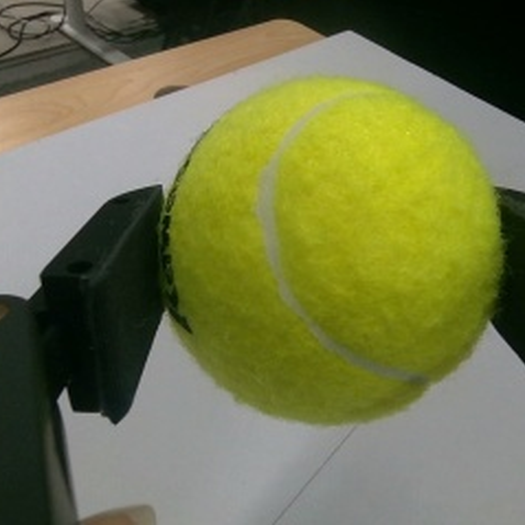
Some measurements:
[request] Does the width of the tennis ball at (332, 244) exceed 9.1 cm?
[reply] No
